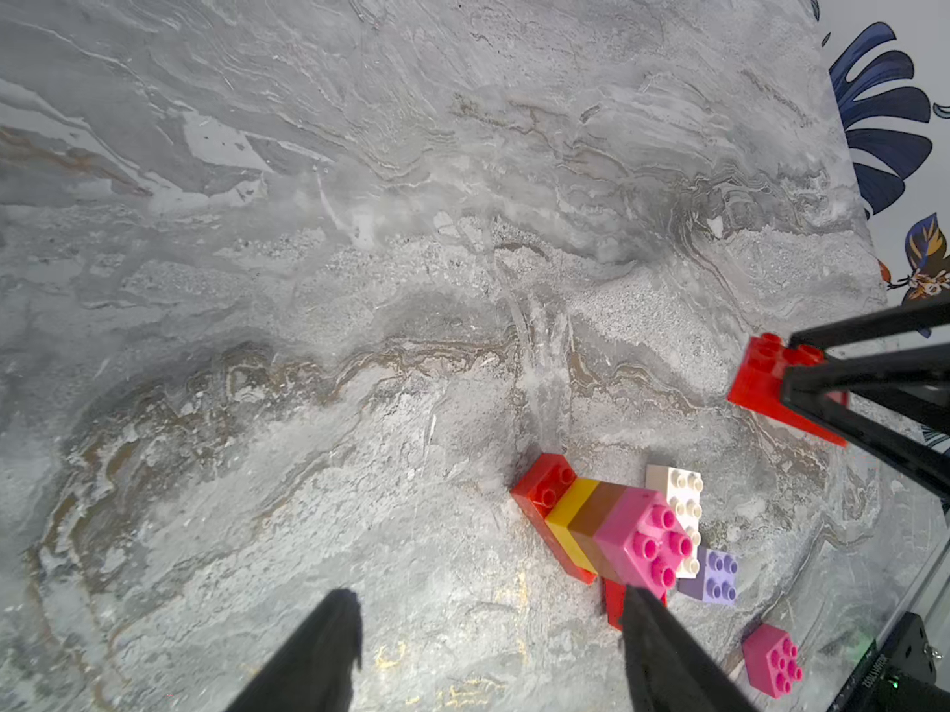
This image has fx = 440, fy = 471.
Between the lilac brick at (712, 585) and the pink brick at (772, 666), the end effector is closest to the lilac brick.
